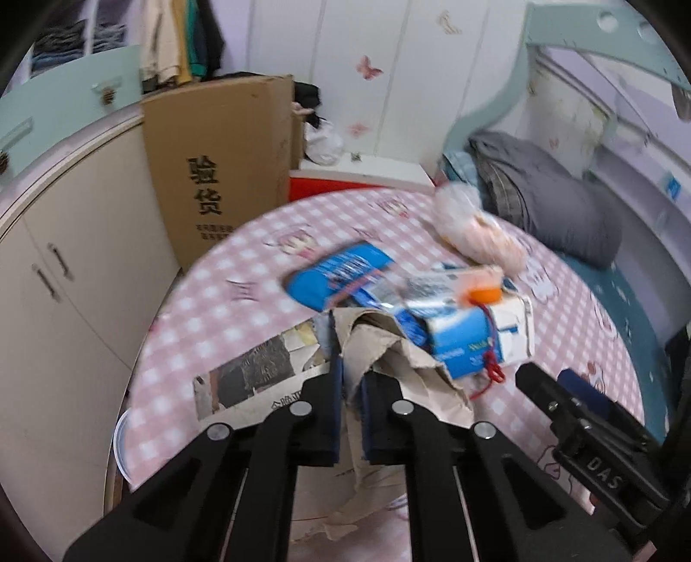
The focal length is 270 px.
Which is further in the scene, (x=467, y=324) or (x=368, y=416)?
(x=467, y=324)

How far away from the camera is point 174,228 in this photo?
32.48 inches

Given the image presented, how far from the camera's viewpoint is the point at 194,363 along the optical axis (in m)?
0.155

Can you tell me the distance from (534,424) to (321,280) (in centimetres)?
20.8

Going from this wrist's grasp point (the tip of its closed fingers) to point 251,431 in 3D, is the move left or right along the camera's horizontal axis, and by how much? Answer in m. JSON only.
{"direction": "left", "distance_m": 0.029}

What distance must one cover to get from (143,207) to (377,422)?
0.977 meters

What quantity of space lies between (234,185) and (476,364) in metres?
0.801

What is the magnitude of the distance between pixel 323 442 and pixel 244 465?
2.6cm

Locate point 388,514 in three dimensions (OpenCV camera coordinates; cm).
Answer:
(2.3, 12.8, 10.9)

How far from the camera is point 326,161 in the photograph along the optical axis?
44.22 inches

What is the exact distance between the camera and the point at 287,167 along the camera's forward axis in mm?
928

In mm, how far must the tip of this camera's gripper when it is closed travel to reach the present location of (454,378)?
87

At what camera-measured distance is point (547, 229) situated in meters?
0.817

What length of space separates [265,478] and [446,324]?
0.510 ft

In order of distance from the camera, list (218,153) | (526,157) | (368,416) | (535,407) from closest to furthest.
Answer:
(368,416) → (535,407) → (218,153) → (526,157)

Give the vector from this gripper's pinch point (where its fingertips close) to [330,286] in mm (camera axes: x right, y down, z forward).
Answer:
(-13, -36, 67)

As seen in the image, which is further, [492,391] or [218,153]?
[218,153]

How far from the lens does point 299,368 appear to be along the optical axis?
0.115m

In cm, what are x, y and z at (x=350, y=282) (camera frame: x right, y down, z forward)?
(0.2, -0.5, 20.3)

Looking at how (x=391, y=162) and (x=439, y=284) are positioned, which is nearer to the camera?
(x=439, y=284)

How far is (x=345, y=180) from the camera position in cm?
110.5

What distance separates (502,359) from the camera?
173 millimetres

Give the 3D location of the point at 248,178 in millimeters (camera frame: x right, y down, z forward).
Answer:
(-300, -333, 713)

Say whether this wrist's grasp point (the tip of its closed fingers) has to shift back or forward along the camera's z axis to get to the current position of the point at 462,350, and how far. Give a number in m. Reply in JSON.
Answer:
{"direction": "forward", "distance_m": 0.039}

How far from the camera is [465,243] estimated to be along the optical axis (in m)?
0.258

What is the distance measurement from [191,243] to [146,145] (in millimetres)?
422

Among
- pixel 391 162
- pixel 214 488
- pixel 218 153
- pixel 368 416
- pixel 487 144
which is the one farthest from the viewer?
pixel 391 162
